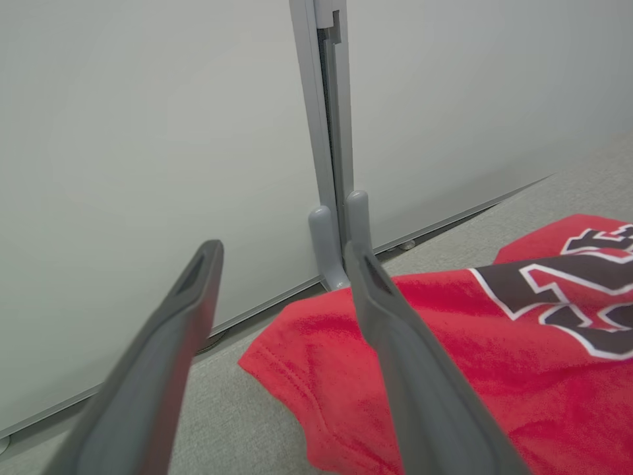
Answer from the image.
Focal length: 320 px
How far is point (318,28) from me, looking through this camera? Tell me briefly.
36.2cm.

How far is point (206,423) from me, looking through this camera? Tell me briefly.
21.8cm.

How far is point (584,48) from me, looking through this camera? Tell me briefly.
53.5cm.

